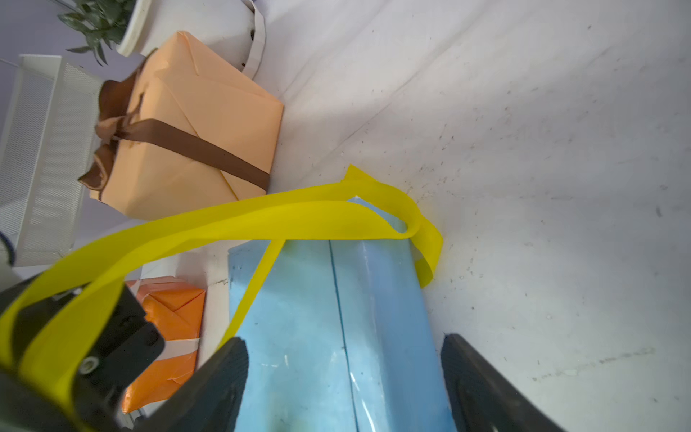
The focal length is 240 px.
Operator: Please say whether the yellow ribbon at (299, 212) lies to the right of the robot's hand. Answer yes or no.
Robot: no
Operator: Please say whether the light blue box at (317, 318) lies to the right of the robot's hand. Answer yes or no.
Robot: no
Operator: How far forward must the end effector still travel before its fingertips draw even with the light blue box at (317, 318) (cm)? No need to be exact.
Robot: The light blue box at (317, 318) is 4cm ahead.
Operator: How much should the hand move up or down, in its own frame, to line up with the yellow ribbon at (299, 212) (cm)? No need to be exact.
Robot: Move the gripper 3cm up.
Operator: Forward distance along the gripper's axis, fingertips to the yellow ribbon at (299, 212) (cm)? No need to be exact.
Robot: 4cm or so.
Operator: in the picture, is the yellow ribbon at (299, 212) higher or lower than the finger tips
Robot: In the picture, the yellow ribbon at (299, 212) appears higher than the finger tips.
